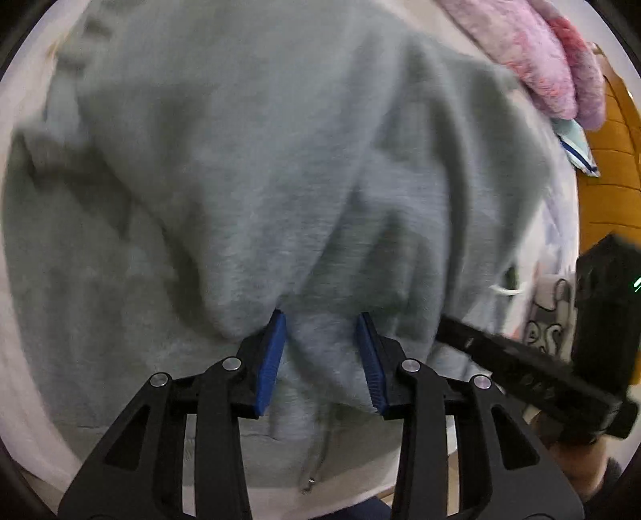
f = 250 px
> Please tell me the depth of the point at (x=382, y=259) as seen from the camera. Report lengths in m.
0.113 metres
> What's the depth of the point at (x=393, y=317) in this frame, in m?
0.123 metres
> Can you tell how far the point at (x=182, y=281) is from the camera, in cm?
10.5 centimetres
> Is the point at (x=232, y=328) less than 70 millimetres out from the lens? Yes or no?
no
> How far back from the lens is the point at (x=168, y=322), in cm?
10.4 centimetres
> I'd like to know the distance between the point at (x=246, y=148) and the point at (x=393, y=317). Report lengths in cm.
10.7 centimetres
